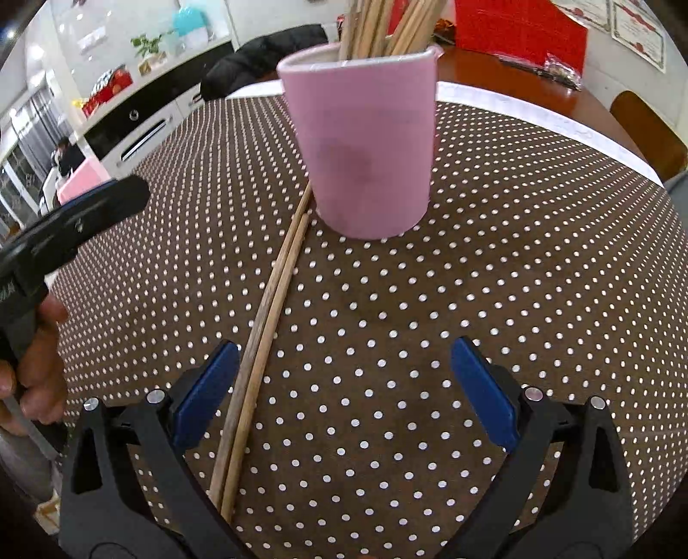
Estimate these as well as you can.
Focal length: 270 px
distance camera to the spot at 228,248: 18 cm
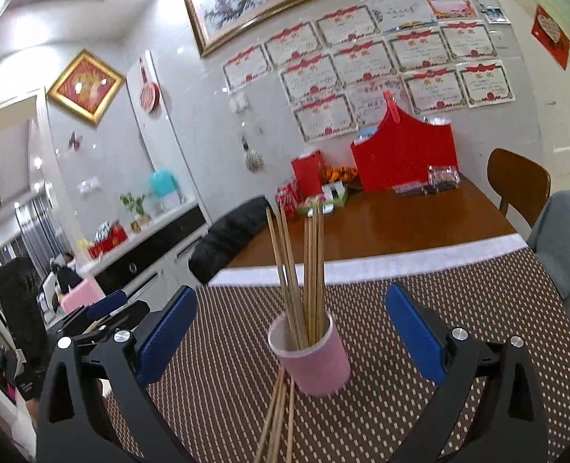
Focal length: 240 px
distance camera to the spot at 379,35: 69 cm
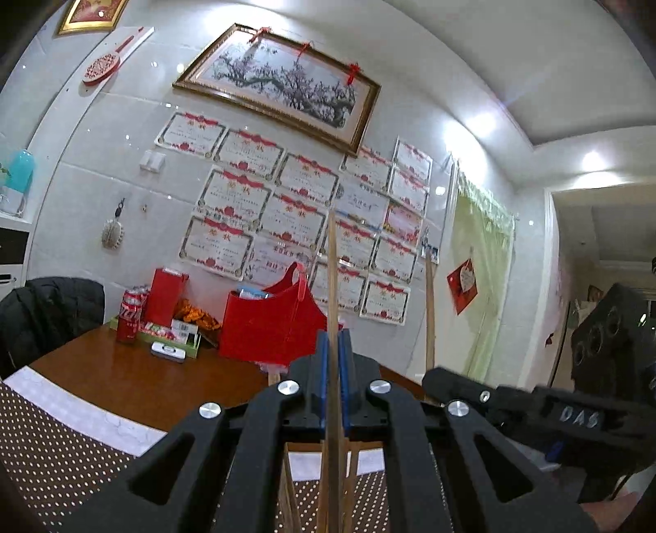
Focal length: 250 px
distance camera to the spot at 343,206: 110 cm
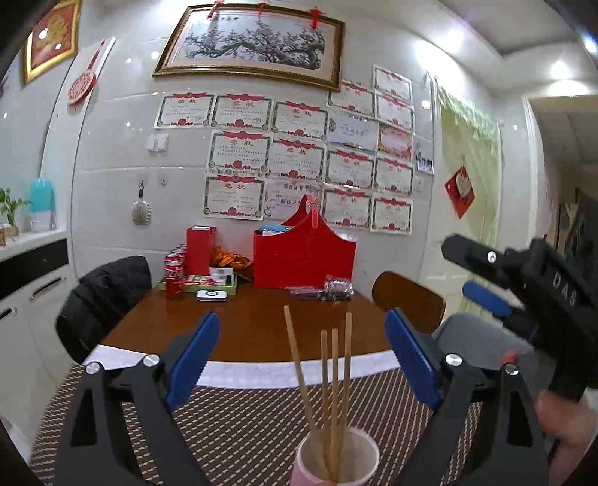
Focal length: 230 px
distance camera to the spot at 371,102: 103 cm
